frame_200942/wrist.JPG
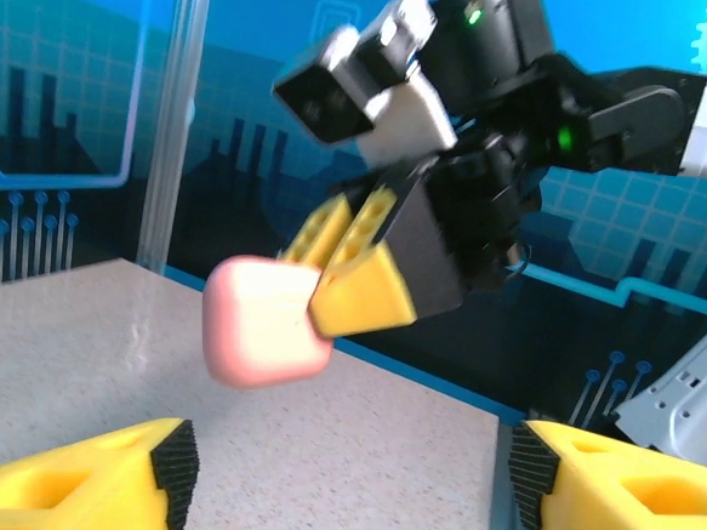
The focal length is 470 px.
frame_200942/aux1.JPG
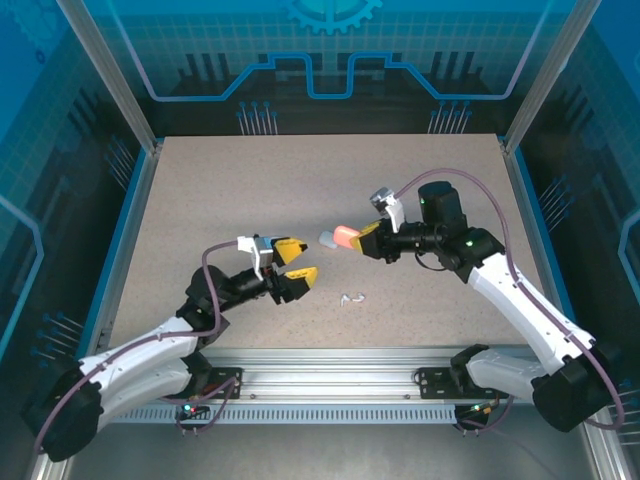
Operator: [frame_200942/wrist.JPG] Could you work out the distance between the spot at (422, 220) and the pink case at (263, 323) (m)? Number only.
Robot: 0.078
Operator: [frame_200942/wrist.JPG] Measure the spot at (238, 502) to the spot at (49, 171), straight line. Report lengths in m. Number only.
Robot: 0.552
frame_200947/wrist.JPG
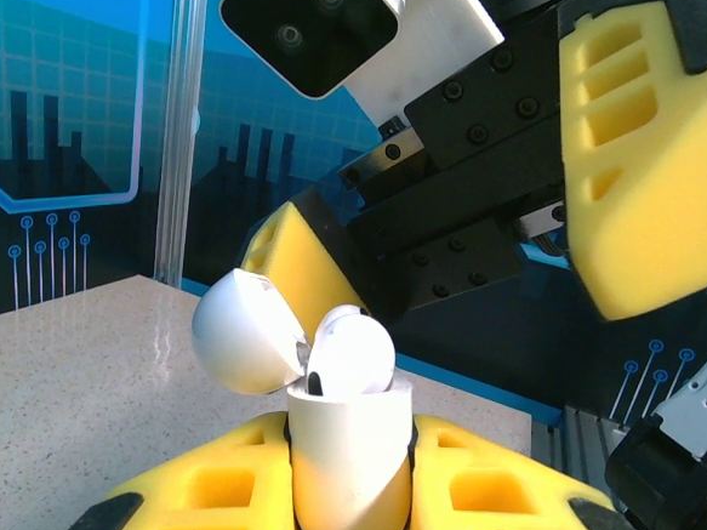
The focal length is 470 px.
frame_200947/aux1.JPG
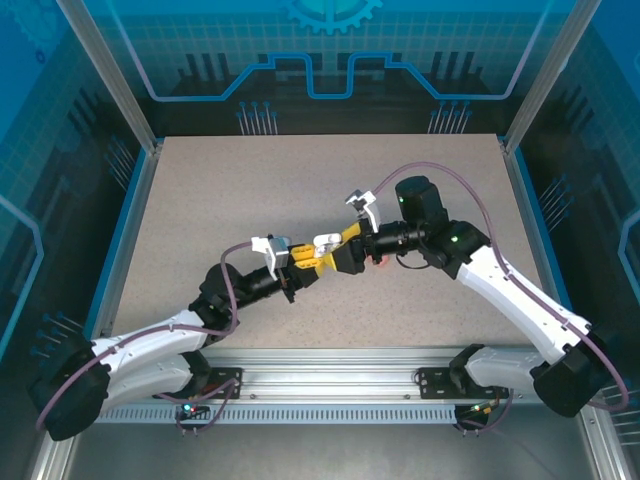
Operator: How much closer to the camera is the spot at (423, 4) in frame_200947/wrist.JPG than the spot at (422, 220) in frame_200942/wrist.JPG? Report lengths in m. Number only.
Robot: 0.055
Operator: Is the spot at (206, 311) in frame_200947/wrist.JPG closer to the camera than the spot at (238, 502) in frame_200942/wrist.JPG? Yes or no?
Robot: Yes.
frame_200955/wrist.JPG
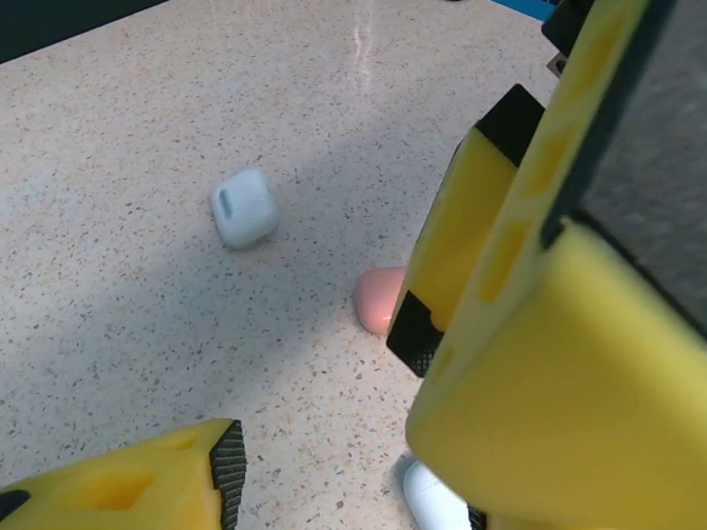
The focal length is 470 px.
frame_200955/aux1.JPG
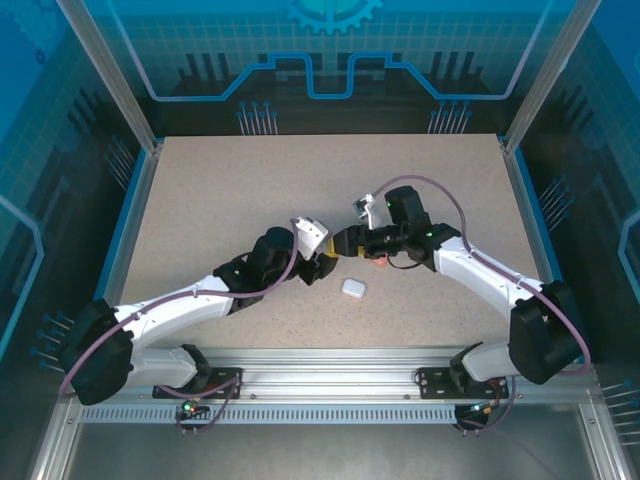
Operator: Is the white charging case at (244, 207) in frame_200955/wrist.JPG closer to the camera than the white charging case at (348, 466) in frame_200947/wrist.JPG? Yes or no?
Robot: No.
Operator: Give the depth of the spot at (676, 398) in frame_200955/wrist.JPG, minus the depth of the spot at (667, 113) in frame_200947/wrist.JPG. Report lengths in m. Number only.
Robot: -0.034
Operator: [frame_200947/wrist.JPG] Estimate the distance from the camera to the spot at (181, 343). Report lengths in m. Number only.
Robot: 0.651
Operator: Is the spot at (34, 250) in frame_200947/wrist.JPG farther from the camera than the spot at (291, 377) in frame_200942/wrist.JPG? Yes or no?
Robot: Yes.
